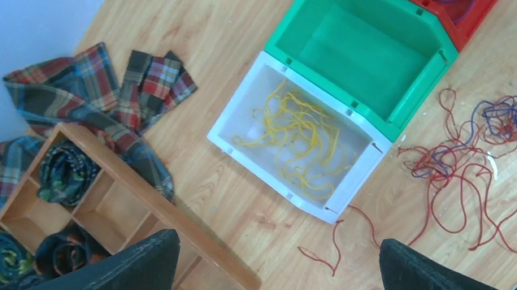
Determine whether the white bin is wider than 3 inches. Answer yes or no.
Yes.
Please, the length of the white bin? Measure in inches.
7.3
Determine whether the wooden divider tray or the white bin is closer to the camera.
white bin
